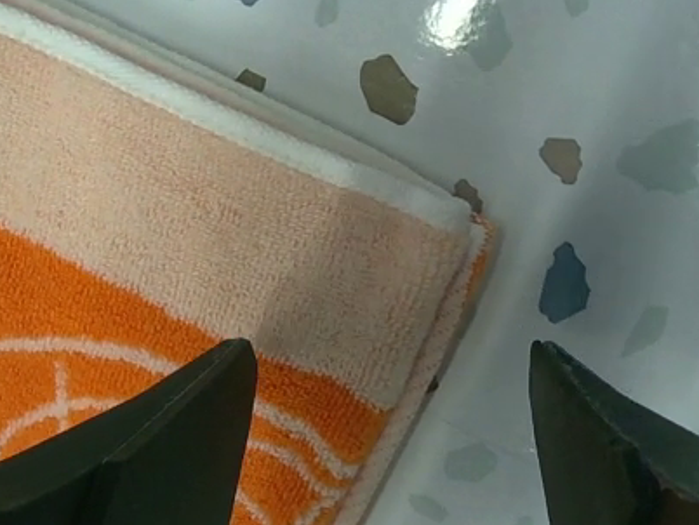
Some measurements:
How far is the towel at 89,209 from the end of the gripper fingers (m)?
0.077 m.
